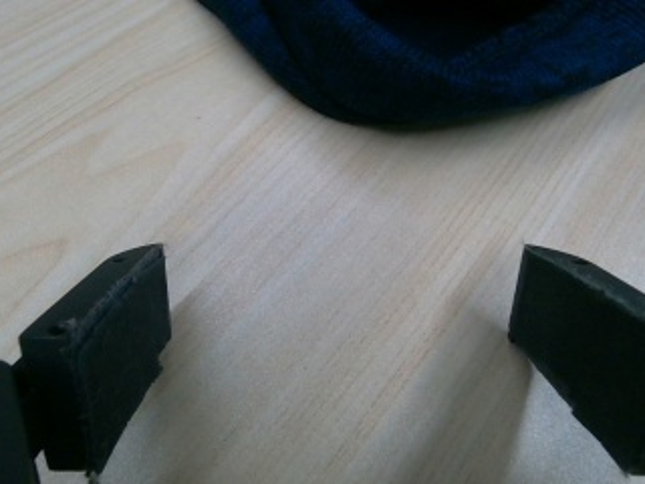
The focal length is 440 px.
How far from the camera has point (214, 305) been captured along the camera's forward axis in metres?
0.112

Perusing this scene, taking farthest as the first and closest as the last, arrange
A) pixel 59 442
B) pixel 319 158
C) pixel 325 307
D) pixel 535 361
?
pixel 319 158, pixel 325 307, pixel 535 361, pixel 59 442

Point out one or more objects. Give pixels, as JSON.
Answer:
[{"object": "beanie", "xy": [460, 61]}]

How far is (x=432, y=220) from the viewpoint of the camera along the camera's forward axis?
0.416ft

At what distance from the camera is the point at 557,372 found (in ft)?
0.274

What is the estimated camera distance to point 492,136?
142mm

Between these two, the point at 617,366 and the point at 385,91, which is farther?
the point at 385,91

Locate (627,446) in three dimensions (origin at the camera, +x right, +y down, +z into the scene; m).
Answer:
(0.047, 0.032, 0.069)

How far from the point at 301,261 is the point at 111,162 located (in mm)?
67

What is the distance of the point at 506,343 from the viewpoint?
0.112 m

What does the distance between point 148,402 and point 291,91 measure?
103 mm

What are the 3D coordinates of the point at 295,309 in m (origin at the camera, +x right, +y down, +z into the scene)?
(-0.007, 0.017, 0.113)

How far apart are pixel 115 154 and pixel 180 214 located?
31 mm

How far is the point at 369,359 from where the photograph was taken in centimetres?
10.8

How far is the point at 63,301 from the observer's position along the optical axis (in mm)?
67

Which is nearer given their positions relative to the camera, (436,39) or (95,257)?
(95,257)

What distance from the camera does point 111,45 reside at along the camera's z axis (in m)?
0.153

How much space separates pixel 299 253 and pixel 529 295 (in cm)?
5.7
